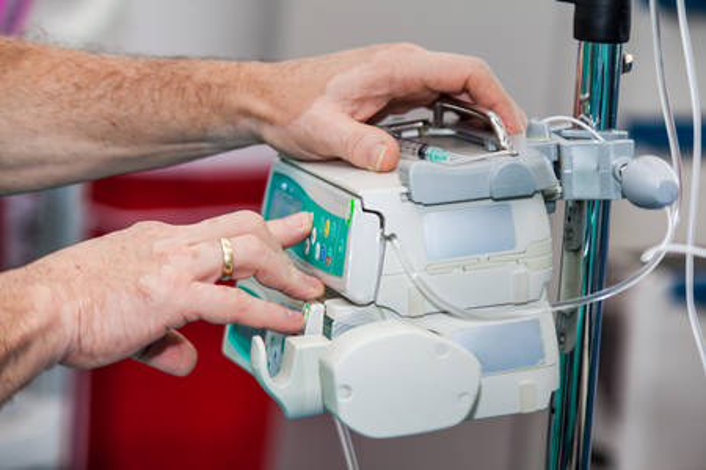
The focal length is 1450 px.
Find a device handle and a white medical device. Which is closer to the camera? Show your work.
Device handle: at (474, 116), depth ≈ 107.8 cm
White medical device: at (427, 276), depth ≈ 93.3 cm
Depths: 93.3 < 107.8
Answer: white medical device
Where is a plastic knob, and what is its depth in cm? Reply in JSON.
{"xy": [648, 182], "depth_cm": 93.6}
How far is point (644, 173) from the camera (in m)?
0.941
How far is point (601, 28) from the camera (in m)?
0.973
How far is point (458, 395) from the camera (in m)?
0.915
